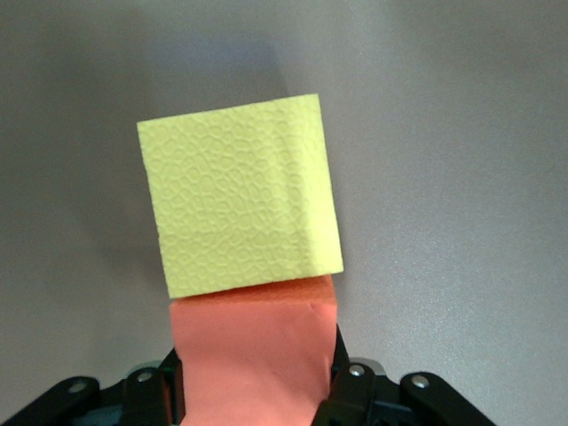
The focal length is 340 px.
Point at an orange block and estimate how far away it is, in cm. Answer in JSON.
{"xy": [255, 346], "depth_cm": 12.0}
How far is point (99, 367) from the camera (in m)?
0.193
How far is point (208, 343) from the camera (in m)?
0.120
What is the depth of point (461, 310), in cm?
17.3
